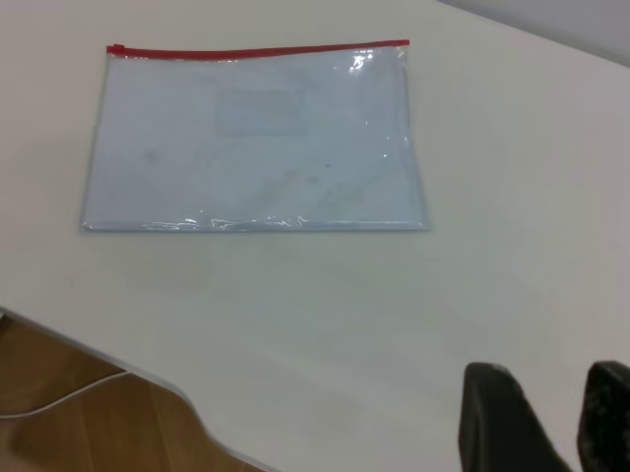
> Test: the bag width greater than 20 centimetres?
yes
